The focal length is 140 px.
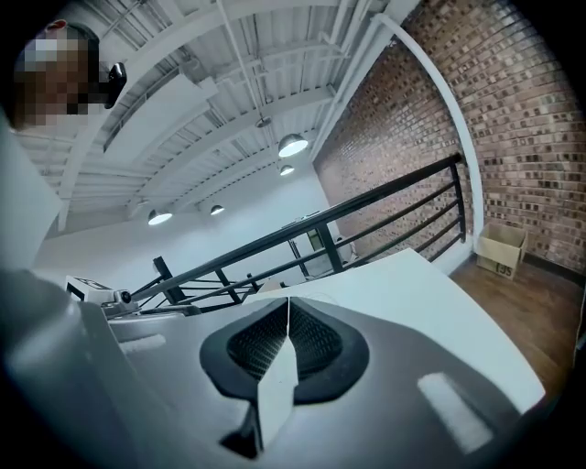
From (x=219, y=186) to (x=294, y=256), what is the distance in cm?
420.5

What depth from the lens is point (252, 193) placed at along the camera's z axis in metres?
5.515

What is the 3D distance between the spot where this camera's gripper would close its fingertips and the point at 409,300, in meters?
0.376

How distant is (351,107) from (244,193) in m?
4.772

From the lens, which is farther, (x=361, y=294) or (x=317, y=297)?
(x=317, y=297)

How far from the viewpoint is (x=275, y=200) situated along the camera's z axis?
18.375ft

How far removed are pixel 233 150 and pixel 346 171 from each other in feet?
9.486

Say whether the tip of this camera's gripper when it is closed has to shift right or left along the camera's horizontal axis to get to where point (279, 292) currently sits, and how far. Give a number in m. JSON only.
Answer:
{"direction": "left", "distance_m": 0.045}

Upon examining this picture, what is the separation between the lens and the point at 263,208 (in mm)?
5620

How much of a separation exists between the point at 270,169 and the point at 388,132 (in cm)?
467.0

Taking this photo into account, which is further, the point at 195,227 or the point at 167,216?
the point at 195,227

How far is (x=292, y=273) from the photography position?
5.520 meters

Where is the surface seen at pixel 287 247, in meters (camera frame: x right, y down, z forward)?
(-0.165, 0.760, 5.681)

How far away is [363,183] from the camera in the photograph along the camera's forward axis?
2.651 metres

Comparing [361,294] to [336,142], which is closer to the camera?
[361,294]

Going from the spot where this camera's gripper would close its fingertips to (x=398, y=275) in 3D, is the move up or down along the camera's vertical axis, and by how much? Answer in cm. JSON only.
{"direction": "down", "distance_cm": 9.5}

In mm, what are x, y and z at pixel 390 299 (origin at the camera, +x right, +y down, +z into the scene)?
(274, 192, 309)

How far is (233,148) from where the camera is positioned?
9.843ft

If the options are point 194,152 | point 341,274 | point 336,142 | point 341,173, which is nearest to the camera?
point 341,274

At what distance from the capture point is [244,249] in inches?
32.52

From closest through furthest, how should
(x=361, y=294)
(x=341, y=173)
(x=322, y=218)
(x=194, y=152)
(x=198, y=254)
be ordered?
(x=361, y=294)
(x=322, y=218)
(x=194, y=152)
(x=341, y=173)
(x=198, y=254)

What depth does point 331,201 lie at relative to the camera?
5.273 m

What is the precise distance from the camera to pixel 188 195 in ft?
12.855

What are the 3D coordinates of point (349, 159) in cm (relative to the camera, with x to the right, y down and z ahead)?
(129.8, -155.1, 275.7)

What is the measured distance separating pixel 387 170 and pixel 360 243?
266.8 centimetres

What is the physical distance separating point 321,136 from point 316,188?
2.512m

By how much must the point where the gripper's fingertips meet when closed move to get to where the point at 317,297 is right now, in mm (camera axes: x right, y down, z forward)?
(102, 194, 362)
